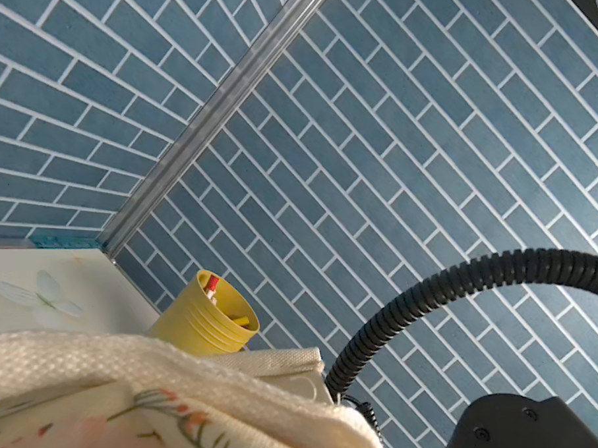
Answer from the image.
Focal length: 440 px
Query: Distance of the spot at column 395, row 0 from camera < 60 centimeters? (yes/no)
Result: no
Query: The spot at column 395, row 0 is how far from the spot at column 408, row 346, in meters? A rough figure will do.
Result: Taking depth into account, the spot at column 408, row 346 and the spot at column 395, row 0 are 0.55 meters apart.
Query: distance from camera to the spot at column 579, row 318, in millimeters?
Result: Along the camera's viewing axis, the spot at column 579, row 318 is 726 millimeters out.
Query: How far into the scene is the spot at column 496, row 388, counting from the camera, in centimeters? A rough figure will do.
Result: From the viewpoint of this photo, the spot at column 496, row 388 is 75 centimeters away.
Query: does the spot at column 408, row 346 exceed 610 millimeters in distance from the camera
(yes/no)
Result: yes
